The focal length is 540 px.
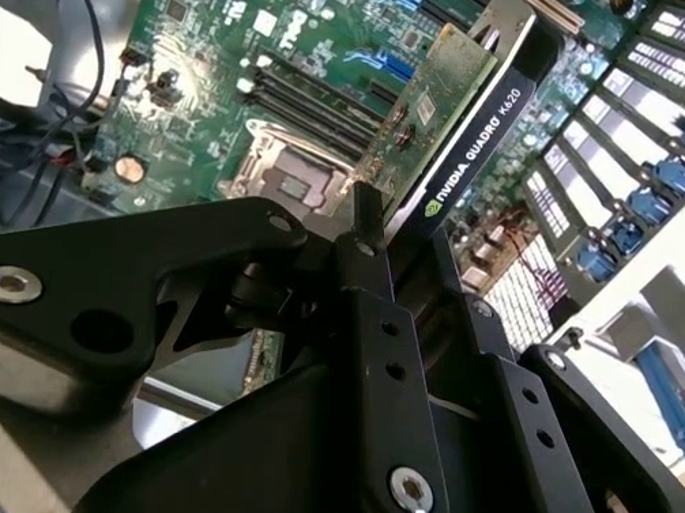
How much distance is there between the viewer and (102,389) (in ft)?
0.213

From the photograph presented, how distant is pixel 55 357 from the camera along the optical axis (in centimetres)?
6.3

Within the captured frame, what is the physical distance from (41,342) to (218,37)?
337 millimetres

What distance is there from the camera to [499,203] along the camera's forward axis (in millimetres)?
404

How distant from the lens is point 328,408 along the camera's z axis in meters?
0.079

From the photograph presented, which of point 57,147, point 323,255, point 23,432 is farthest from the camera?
point 57,147

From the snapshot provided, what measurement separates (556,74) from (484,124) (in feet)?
0.888

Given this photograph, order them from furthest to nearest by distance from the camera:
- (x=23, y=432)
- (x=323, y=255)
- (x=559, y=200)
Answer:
(x=559, y=200) → (x=323, y=255) → (x=23, y=432)

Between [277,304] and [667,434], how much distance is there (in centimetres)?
60.2

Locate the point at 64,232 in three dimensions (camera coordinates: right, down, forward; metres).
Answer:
(-0.040, -0.004, 0.079)

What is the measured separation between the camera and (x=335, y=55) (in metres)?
0.357

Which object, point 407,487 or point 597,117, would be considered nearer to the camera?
point 407,487

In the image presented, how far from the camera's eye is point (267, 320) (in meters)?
0.112

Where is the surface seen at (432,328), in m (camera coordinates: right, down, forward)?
(0.021, 0.016, 0.122)

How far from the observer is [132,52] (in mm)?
366

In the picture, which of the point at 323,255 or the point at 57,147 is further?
the point at 57,147

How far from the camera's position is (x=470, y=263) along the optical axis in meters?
0.408

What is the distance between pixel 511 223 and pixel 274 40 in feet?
0.696

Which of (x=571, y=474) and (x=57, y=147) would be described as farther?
(x=57, y=147)

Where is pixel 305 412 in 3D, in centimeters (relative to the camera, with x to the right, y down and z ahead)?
(-0.5, 2.2, 7.7)

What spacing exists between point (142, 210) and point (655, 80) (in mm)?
368

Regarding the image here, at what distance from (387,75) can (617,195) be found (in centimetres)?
16.8

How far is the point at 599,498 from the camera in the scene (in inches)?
3.44
